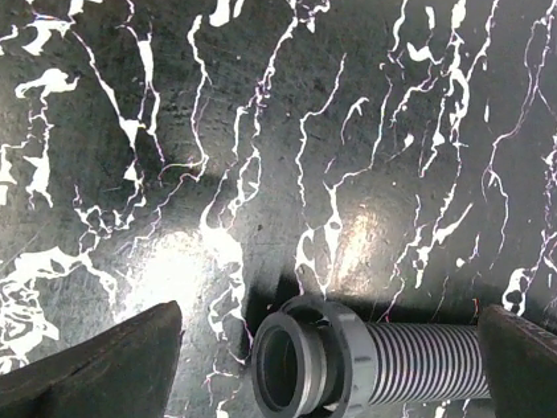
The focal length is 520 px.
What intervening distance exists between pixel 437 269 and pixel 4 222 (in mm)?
235

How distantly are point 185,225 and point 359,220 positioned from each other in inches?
3.81

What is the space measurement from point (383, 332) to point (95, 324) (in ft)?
0.464

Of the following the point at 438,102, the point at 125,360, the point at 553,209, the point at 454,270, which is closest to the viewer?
the point at 125,360

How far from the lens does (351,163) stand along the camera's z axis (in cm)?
28.4

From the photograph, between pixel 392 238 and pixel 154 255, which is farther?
pixel 392 238

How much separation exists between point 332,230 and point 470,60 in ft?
0.429

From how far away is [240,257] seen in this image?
0.270 m

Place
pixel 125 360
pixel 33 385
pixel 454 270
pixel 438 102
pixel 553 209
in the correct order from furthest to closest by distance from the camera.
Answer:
pixel 553 209 → pixel 454 270 → pixel 438 102 → pixel 125 360 → pixel 33 385

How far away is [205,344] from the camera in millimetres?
271

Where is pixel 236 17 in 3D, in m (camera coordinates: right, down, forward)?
(-0.019, -0.088, 0.249)

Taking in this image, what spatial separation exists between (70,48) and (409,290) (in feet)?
0.724

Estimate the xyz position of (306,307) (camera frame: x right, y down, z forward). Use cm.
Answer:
(1.4, 5.1, 26.2)

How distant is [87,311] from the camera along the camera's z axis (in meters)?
0.247

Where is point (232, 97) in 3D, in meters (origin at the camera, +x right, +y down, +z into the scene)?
(-0.021, -0.053, 0.255)

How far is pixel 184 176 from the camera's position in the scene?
0.253 meters

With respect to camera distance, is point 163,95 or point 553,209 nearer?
point 163,95

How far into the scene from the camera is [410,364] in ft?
0.857

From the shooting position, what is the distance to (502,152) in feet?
1.053

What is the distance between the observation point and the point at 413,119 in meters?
0.293

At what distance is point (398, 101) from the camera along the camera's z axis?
0.944 feet

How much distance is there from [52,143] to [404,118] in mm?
178

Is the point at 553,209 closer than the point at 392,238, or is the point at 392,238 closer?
the point at 392,238
